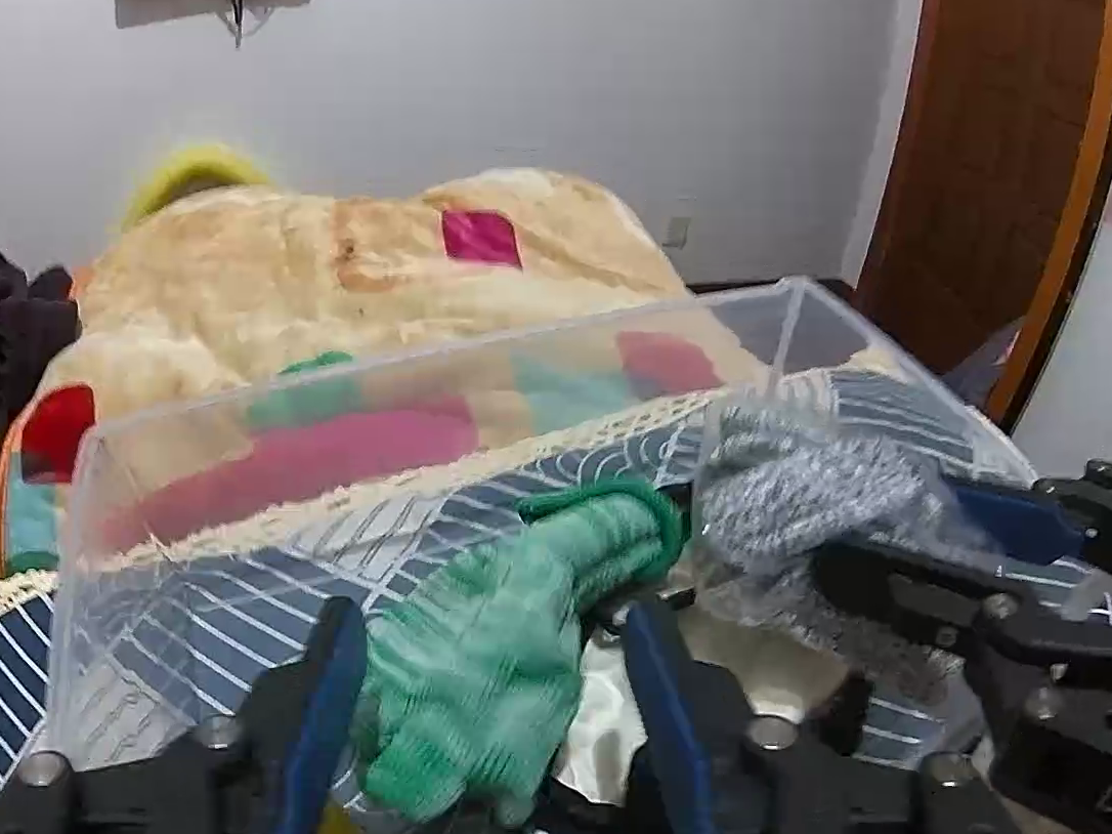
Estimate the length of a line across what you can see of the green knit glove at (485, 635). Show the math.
Actual size ≈ 4.7 cm
Opposite edges: (411, 592), (581, 691)
Apparent size = √((581 - 411)² + (691 - 592)²) = 197 px
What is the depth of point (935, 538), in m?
0.124
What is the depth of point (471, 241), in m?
0.632
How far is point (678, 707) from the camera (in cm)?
8.4
